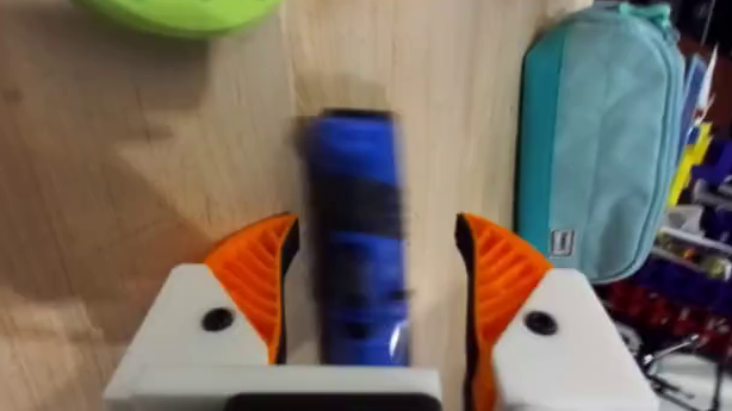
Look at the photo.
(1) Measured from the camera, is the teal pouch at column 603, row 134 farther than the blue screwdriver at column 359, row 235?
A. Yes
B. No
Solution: A. Yes
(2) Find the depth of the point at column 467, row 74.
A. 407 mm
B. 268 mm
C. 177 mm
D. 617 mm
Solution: B. 268 mm
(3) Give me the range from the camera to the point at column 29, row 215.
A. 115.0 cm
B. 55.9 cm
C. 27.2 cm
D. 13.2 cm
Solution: D. 13.2 cm
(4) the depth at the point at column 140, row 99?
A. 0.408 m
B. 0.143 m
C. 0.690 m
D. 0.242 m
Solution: B. 0.143 m
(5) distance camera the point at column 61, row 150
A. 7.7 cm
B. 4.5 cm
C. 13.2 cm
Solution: C. 13.2 cm
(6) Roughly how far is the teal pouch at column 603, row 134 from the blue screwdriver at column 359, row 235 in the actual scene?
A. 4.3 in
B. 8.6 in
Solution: B. 8.6 in
